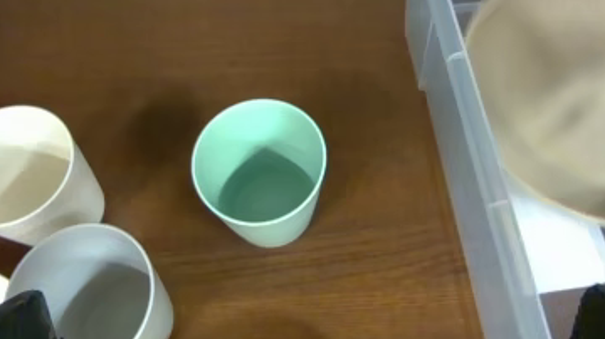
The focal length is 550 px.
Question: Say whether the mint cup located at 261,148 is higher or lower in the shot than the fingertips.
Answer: higher

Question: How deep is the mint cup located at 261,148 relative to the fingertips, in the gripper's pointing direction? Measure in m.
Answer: 0.255

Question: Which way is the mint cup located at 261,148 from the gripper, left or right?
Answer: left

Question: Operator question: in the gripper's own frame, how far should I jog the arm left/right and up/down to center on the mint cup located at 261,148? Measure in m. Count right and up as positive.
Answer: -0.040, -0.104

